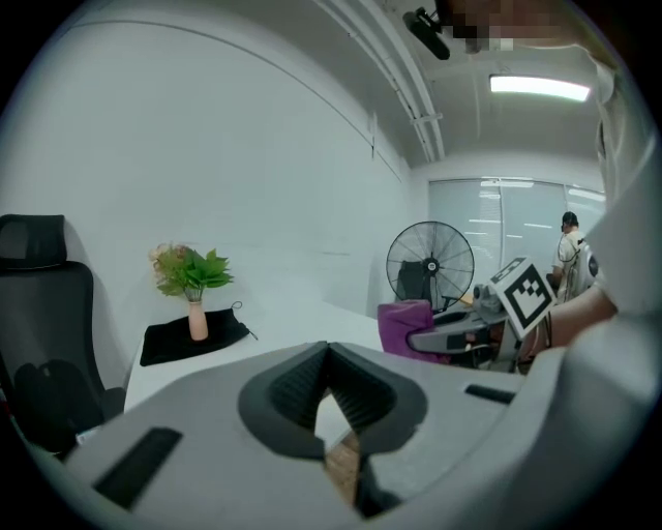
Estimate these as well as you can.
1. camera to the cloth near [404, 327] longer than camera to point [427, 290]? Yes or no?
No.
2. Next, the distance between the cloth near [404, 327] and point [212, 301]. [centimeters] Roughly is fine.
Estimated: 67 centimetres.
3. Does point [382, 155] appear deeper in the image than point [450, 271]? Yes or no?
Yes.
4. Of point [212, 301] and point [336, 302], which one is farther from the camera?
Point [336, 302].
